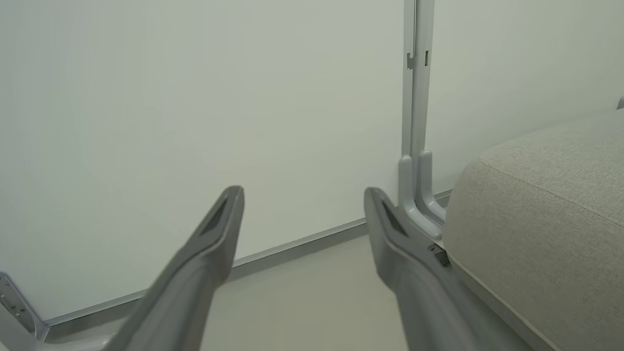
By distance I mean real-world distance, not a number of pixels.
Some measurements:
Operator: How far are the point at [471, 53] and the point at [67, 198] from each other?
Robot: 97.1 centimeters
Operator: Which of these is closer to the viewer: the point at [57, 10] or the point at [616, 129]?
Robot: the point at [57, 10]
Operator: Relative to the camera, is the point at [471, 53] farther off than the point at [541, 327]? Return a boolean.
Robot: true
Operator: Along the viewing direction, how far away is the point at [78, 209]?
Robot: 56.0 centimeters
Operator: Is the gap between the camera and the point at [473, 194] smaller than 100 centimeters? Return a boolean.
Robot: true
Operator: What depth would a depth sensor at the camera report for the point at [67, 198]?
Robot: 54.5 centimeters
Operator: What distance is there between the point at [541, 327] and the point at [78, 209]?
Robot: 83.8 centimeters
